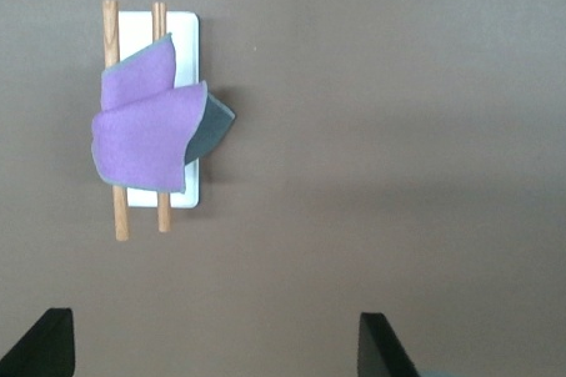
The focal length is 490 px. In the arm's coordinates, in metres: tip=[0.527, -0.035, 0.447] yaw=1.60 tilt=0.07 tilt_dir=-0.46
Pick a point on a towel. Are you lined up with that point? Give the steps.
Towel: pixel (143, 130)
Going straight down, the gripper lands at: (252, 152)
Offset right in the picture ≈ -0.105 m
Offset up in the picture ≈ 0.041 m
Picture right, in the arm's axes = (cos(yaw), sin(yaw)) = (cos(1.60), sin(1.60)) = (-0.029, 1.000)
Picture up, in the arm's axes = (-sin(yaw), cos(yaw)) = (-1.000, -0.029)
Move = offset right · picture right + offset up · picture up = -0.105 · (-0.029, 1.000) + 0.041 · (-1.000, -0.029) = (-0.038, -0.106) m
Target = tip + move = (0.527, -0.035) + (-0.038, -0.106) = (0.489, -0.141) m
Length of the move = √((-0.038)² + (-0.106)²) = 0.113 m
Lined up (within 0.02 m)? 0.113 ≥ 0.02, so no
